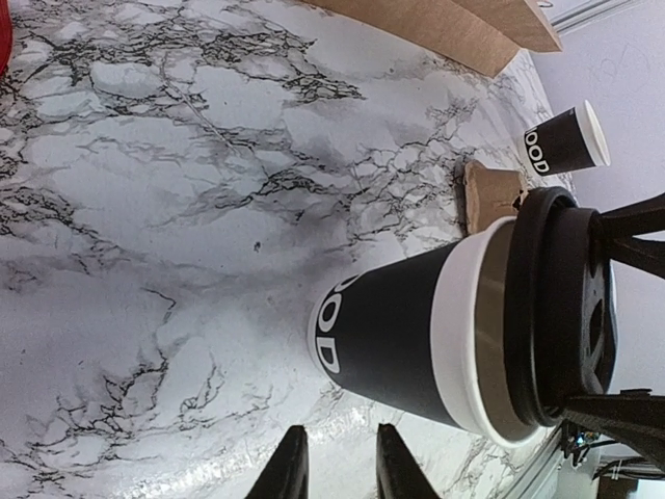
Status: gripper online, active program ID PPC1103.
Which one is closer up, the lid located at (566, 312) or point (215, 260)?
lid located at (566, 312)
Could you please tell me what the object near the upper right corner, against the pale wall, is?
It is a black cup with a white rim and white lettering.
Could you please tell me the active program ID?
It's PPC1103.
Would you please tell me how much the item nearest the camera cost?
I can't tell from the photo.
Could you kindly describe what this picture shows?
A black and white cup with a black lid is tilted over a marble-patterned surface, with dark gripper fingers at the edges, and another cup and some brown cardboard-like pieces behind it.
